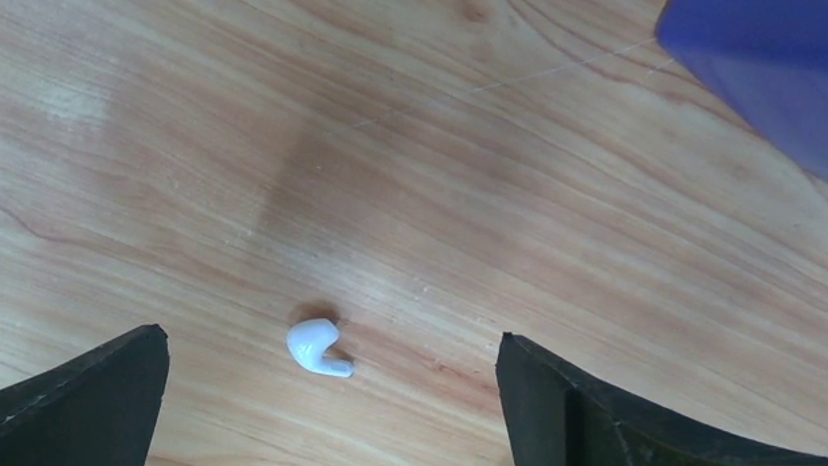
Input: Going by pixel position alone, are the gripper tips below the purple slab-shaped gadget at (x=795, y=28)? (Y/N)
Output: Y.
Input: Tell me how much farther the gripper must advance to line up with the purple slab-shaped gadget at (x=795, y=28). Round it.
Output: 4 centimetres.
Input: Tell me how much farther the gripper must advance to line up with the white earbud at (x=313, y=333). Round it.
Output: 3 centimetres.
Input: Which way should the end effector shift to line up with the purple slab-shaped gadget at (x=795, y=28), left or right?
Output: Right.
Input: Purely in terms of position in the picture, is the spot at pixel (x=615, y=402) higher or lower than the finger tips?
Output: Lower.
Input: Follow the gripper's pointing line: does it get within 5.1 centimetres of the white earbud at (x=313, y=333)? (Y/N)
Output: Y.
